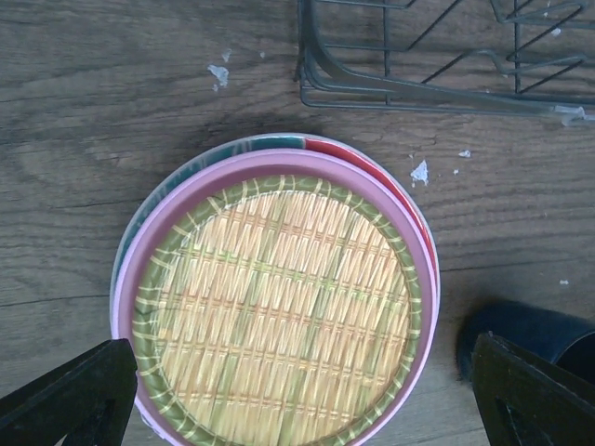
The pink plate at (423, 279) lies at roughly 24 centimeters from the camera.
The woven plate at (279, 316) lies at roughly 23 centimeters from the camera.
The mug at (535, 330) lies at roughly 24 centimeters from the camera.
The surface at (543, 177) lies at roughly 31 centimeters from the camera.
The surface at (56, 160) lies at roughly 23 centimeters from the camera.
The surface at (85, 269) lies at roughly 23 centimeters from the camera.
